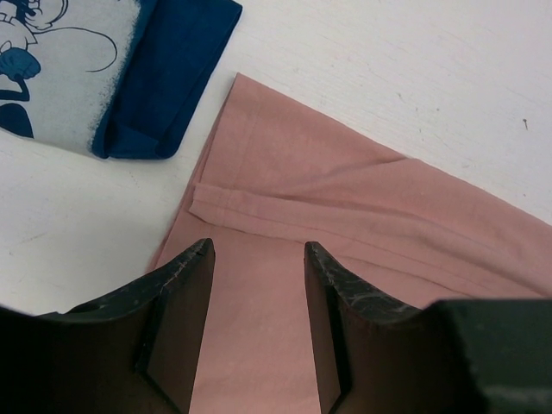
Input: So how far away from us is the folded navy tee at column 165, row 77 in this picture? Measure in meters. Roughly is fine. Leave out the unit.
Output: 0.25
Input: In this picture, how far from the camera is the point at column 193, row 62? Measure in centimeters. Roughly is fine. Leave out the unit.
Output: 26
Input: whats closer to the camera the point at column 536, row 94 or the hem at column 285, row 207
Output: hem at column 285, row 207
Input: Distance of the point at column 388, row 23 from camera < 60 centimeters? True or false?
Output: True.
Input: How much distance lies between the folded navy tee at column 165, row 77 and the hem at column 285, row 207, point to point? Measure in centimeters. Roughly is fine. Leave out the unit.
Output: 13
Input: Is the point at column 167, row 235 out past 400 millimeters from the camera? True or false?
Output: False.
